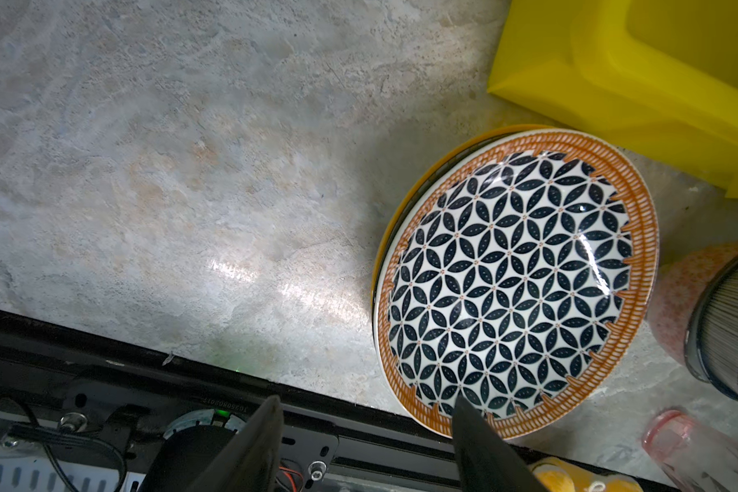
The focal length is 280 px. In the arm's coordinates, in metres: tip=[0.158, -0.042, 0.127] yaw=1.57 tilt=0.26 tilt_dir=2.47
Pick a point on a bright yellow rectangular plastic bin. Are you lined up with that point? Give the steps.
Bright yellow rectangular plastic bin: at (647, 72)
Where the gripper would land: (336, 279)
Gap right in the image ≈ 0.119 m
Gap up in the image ≈ 0.109 m
Image right, in the arm's axes = (cos(yaw), sin(yaw)) = (cos(1.57), sin(1.57)) = (0.001, 1.000)
Image up, in the arm's axes = (-sin(yaw), cos(yaw)) = (-1.000, 0.001)
Move = gap right × image right + gap up × image up = 0.119 × (0.001, 1.000) + 0.109 × (-1.000, 0.001) = (-0.109, 0.119) m
Goal = tip + move = (0.158, -0.042) + (-0.109, 0.119) = (0.049, 0.077) m
Length of the move = √((-0.109)² + 0.119²) = 0.161 m
Lined up (within 0.02 m)? 0.161 ≥ 0.02, so no
